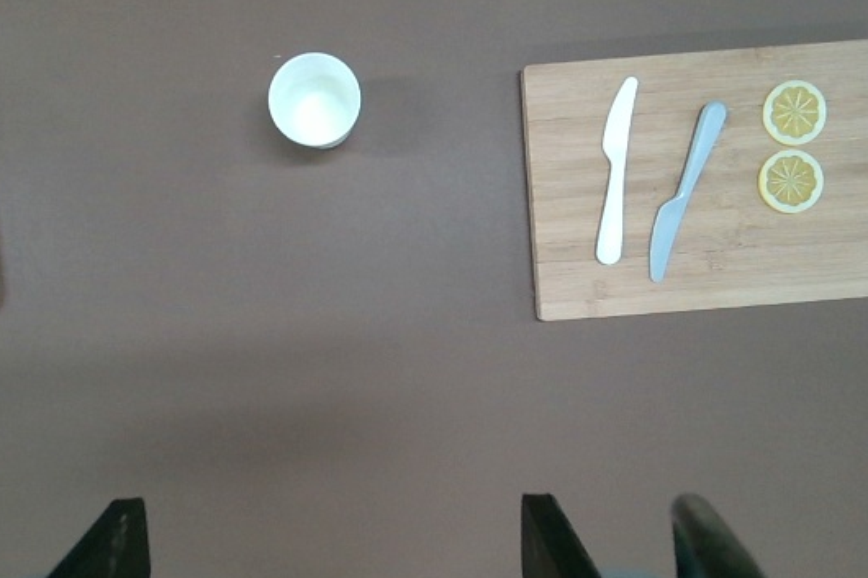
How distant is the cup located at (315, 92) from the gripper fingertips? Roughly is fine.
443 millimeters
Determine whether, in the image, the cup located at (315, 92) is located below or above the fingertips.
above
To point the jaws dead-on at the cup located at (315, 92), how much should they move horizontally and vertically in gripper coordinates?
left: 38 millimeters; up: 171 millimeters
